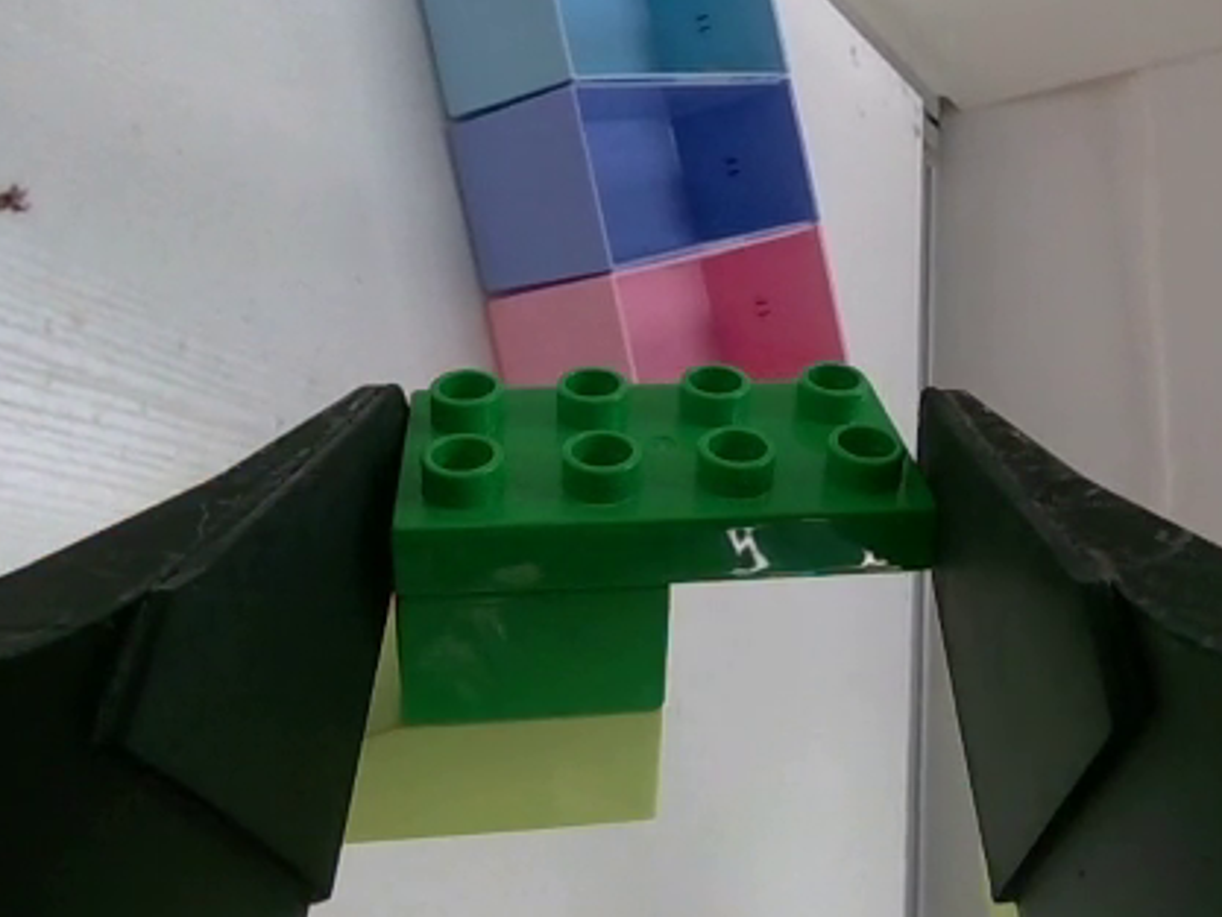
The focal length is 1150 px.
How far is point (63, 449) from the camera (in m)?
0.336
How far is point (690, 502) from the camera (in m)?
0.130
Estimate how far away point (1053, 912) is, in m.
0.091
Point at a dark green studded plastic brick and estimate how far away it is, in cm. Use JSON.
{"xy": [596, 479], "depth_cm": 12.8}
